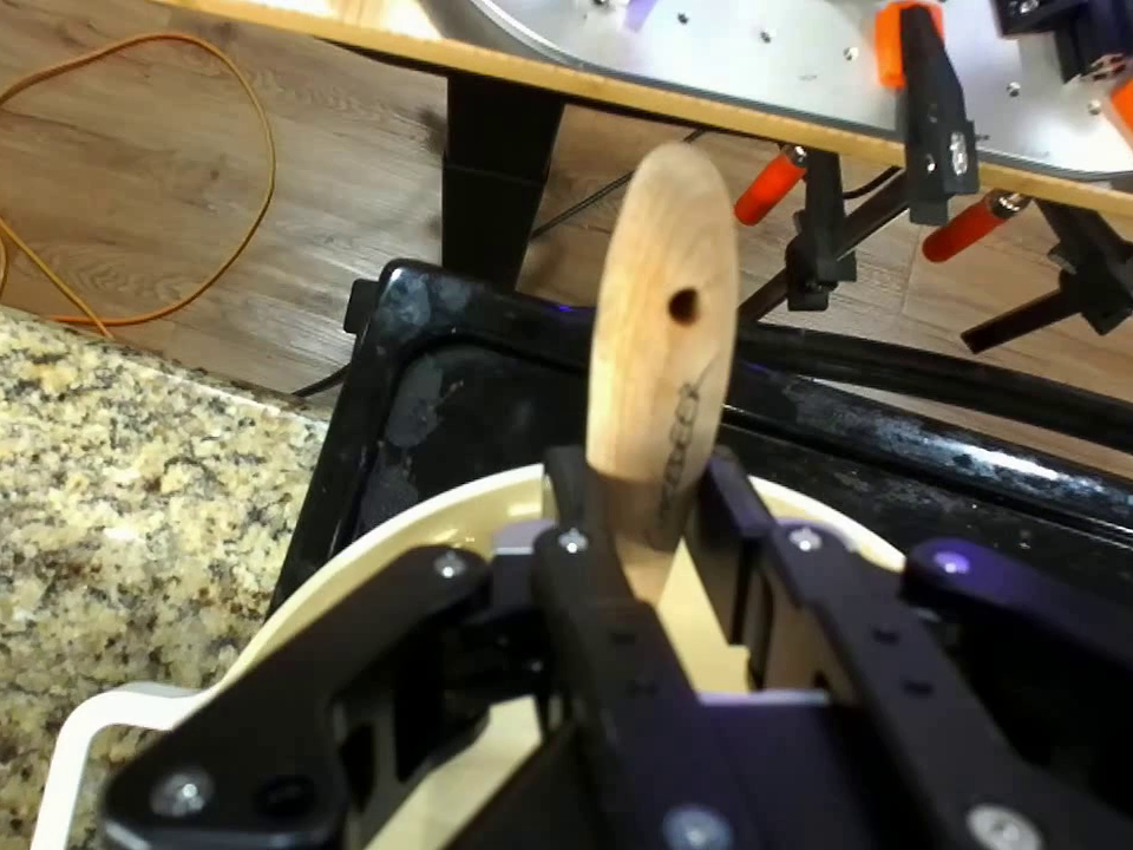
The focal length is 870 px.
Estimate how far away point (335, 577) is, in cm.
22.4
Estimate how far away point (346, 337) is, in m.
1.29
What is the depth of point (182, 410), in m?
0.40
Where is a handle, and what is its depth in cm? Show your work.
Location: (665, 320)
Edge pixels: (591, 361), (729, 382)
Span in pixels = √((729 − 591)² + (382 − 361)²) = 140 px
Physical span ≈ 2.4 cm
Distance from the camera = focal length × physical span ÷ span in pixels = 870 × 2.4 ÷ 140 = 14.9 cm
